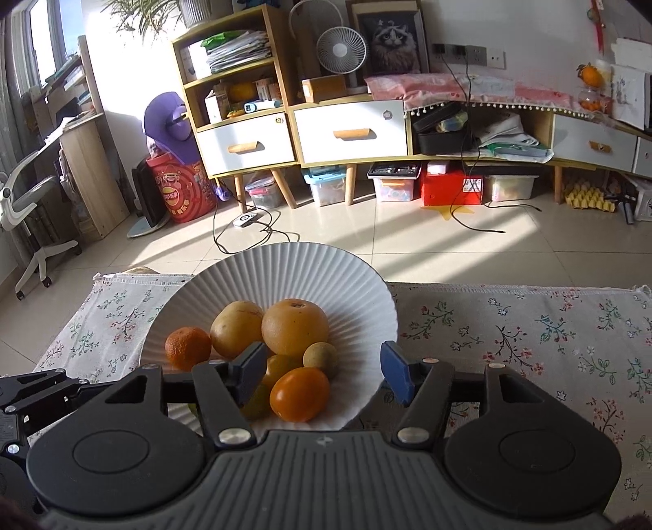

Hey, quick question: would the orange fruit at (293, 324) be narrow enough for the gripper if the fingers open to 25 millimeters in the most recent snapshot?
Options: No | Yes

No

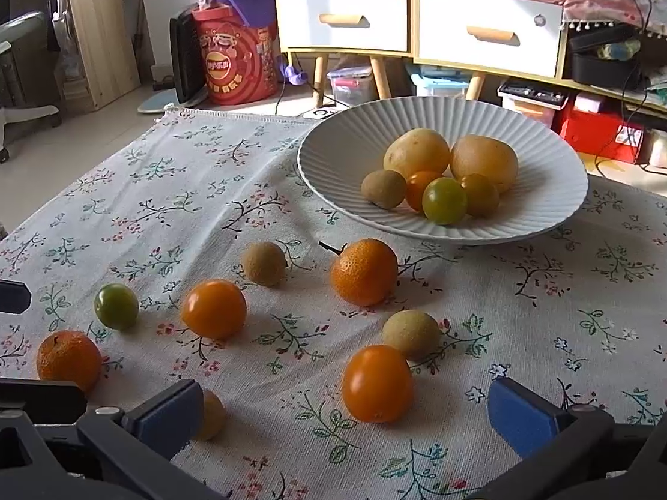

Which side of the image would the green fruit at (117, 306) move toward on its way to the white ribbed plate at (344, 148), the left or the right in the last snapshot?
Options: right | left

right

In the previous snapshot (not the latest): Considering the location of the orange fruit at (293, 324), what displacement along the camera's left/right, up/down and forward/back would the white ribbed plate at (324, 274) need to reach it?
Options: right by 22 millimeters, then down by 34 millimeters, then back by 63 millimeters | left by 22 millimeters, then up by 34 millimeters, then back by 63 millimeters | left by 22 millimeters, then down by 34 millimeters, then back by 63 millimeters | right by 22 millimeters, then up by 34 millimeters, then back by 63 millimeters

left by 22 millimeters, then down by 34 millimeters, then back by 63 millimeters

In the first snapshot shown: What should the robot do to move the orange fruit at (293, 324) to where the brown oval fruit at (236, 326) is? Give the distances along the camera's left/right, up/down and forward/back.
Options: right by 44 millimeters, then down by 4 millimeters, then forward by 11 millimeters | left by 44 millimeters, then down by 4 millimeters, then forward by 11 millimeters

left by 44 millimeters, then down by 4 millimeters, then forward by 11 millimeters

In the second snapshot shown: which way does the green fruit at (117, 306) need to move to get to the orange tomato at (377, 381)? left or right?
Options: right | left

right

